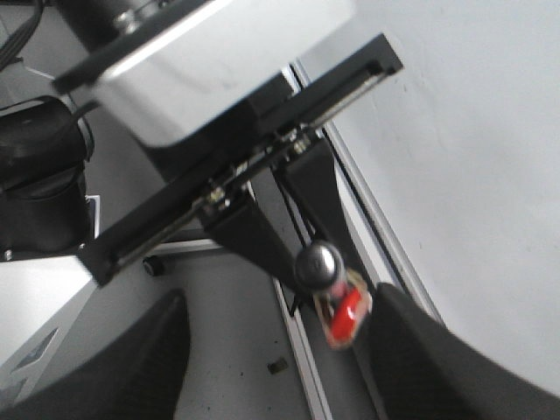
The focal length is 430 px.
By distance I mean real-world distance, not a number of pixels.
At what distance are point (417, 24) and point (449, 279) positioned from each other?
21.5 centimetres

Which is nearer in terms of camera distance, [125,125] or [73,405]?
[73,405]

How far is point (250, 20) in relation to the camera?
0.319 feet

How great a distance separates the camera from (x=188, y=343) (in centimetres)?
11.1

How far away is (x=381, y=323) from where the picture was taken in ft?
0.354

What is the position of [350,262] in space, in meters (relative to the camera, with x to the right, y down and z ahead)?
(0.030, 0.027, 0.189)

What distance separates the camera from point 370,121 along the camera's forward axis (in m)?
0.453

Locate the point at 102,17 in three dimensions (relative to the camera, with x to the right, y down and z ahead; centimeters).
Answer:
(-6.3, -6.4, 15.1)

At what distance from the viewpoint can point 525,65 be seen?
0.266 meters

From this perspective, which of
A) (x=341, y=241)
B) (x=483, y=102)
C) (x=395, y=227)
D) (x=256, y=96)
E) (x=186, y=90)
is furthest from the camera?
(x=395, y=227)

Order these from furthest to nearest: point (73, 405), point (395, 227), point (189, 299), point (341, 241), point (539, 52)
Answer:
point (189, 299) > point (395, 227) > point (539, 52) > point (341, 241) > point (73, 405)

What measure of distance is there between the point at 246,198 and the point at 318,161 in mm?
33

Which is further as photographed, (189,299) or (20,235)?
(189,299)

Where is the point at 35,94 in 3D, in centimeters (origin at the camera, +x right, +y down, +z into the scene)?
(-21.3, -9.2, 37.2)

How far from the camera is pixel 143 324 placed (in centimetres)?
9.1

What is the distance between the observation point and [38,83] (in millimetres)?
370

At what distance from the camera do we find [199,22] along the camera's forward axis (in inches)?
3.68

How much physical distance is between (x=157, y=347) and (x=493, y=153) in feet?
0.905

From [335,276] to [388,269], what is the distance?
0.346m

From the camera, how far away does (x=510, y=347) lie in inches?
11.78

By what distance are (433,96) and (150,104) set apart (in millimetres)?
304

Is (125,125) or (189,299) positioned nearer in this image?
(125,125)

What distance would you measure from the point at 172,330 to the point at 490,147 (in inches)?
10.67
